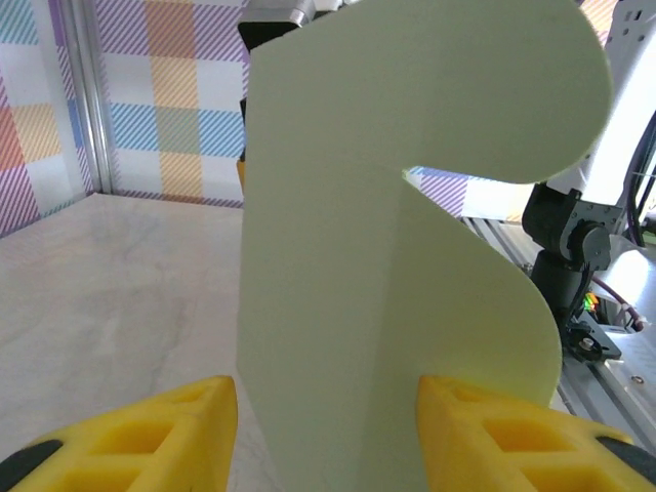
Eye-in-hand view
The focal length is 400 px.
Prompt: Could you check which is nearer to the camera, the spot at pixel (337, 77) or the spot at pixel (527, 392)?
Response: The spot at pixel (527, 392).

Prompt: Which is the more distant of the spot at pixel (141, 363) and the spot at pixel (23, 199)?
Response: The spot at pixel (23, 199).

Prompt: Looking at this photo, what's the depth of the spot at pixel (440, 152)?
Response: 8.7 centimeters.

Prompt: Depth check: is the spot at pixel (518, 42) in front of the spot at pixel (381, 172) from the camera's point of view? Write 1 for yes and 0 for no.
Response: 1

